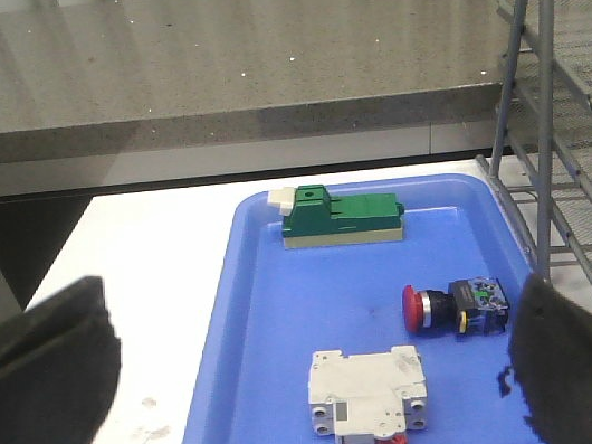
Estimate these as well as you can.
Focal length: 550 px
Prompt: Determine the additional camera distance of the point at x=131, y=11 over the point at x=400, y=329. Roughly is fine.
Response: 24 in behind.

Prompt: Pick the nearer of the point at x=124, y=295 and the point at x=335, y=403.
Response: The point at x=335, y=403, I think.

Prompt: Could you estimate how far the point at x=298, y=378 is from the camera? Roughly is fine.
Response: 16 in or so.

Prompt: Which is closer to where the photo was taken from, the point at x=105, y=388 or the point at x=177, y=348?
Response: Closer: the point at x=105, y=388

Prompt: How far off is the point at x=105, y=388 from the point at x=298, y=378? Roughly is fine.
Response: 13 in or so.

